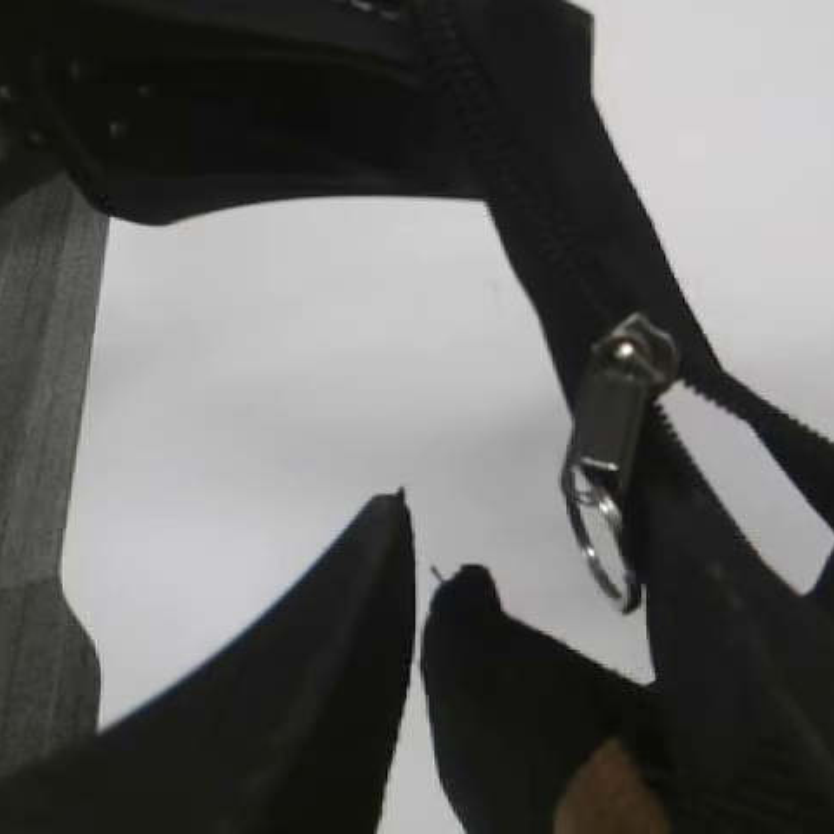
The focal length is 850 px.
Q1. The zipper at x=612, y=456: does the gripper go up or down in its camera picture to point straight at it? Tell me briefly.
A1. Looks like up.

